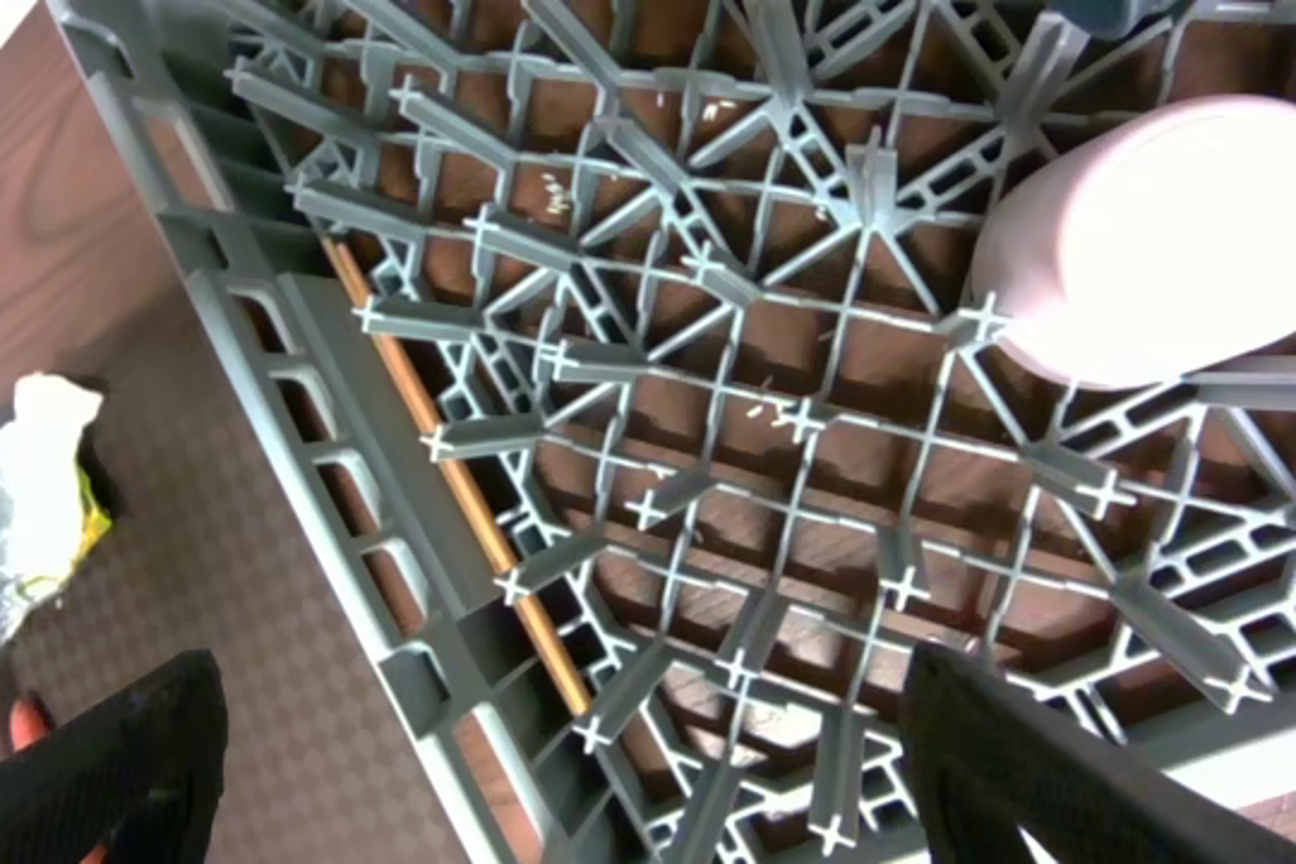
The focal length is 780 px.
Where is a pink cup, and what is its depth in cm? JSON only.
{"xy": [1148, 241], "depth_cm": 17.4}
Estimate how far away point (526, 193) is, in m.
0.34
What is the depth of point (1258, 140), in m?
0.16
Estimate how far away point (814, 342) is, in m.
0.30
